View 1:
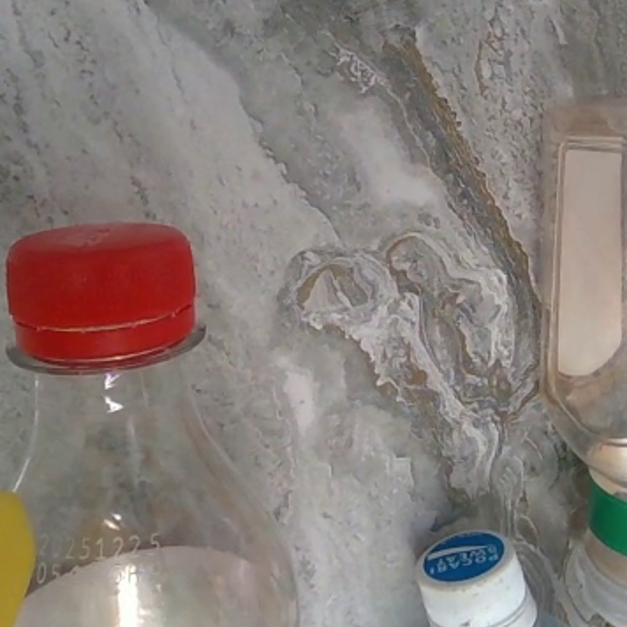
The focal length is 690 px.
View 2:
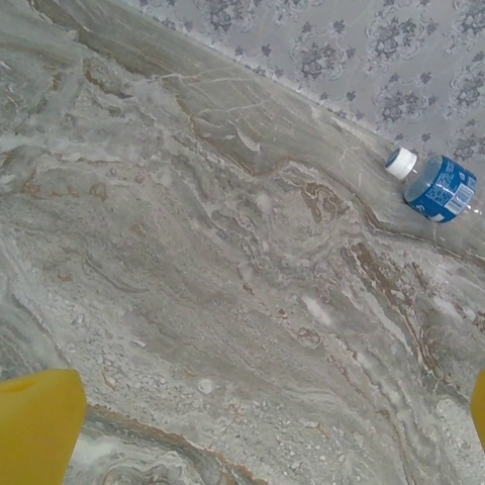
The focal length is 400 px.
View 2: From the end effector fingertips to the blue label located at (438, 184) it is 37.0 cm.
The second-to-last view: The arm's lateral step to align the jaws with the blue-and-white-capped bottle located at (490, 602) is 3.5 cm right.
